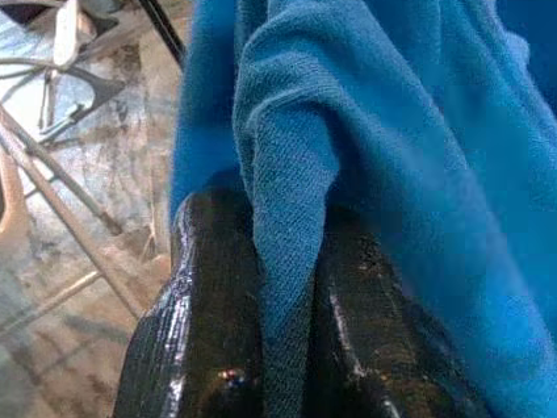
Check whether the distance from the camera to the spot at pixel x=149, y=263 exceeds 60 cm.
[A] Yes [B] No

A

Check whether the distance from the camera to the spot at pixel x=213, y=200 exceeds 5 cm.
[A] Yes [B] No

A

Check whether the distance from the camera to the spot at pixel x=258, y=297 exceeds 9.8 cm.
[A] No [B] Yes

A

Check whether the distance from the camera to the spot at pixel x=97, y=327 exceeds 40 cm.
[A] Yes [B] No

A

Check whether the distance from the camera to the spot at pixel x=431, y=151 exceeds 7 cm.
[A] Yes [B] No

A

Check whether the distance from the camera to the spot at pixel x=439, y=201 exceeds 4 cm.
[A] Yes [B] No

A

